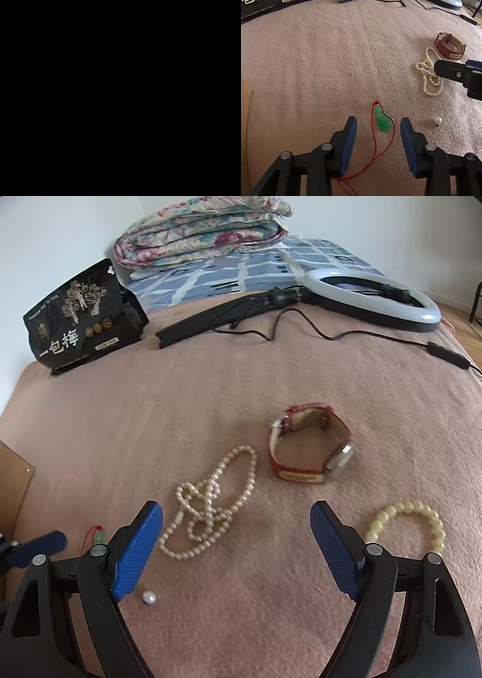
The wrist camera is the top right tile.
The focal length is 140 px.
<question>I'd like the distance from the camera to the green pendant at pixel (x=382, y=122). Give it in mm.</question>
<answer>About 139 millimeters</answer>
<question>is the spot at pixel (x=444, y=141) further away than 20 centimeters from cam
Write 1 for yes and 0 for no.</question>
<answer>0</answer>
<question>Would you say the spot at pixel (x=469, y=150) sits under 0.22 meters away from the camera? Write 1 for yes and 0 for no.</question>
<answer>1</answer>
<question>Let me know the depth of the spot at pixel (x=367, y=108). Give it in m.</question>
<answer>About 0.146 meters</answer>
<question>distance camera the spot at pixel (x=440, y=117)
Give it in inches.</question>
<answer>About 5.7 inches</answer>
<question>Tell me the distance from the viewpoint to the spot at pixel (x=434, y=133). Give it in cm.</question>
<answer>About 13.5 centimeters</answer>
